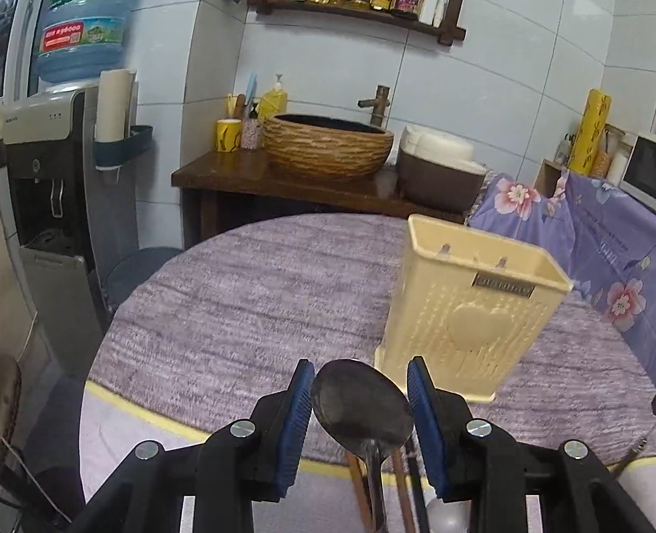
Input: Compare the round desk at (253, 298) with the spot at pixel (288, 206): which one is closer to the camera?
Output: round desk at (253, 298)
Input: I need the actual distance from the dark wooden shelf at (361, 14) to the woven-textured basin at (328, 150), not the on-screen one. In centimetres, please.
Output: 58.0
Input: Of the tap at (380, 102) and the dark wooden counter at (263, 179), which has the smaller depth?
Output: dark wooden counter
